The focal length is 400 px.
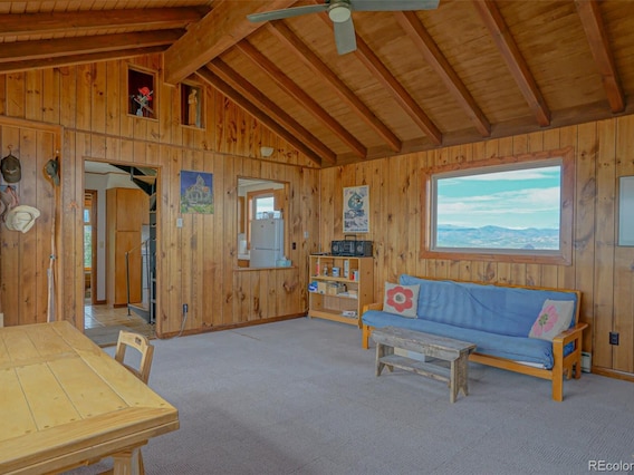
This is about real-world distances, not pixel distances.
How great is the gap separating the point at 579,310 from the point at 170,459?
3894 millimetres

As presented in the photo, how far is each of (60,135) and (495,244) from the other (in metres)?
5.02

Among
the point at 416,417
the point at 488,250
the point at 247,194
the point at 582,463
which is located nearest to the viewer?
the point at 582,463

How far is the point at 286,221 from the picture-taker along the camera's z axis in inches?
251

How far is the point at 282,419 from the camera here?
2789mm

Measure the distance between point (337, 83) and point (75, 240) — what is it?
11.2 ft

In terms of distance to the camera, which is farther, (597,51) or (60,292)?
(60,292)

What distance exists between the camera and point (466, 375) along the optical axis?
3.32 m

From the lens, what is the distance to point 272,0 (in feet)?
10.7

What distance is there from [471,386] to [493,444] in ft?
3.41

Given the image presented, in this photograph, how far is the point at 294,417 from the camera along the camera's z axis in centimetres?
283

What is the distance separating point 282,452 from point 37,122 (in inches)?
157

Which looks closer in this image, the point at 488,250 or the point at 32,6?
the point at 32,6

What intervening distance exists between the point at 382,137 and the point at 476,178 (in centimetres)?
131

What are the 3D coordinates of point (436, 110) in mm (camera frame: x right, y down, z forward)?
(1404, -1486, 4746)

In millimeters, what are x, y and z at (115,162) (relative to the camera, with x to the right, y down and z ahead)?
(-2327, -870, 4544)

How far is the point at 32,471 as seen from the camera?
1030mm

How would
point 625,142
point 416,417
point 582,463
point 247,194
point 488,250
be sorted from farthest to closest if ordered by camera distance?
1. point 247,194
2. point 488,250
3. point 625,142
4. point 416,417
5. point 582,463

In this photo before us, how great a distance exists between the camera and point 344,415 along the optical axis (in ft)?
9.47

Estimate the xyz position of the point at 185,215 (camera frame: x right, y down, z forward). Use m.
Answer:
(-1.70, -0.28, 5.11)

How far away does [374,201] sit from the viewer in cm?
592

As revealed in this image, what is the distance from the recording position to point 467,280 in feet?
16.0

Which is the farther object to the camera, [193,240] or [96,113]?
[193,240]
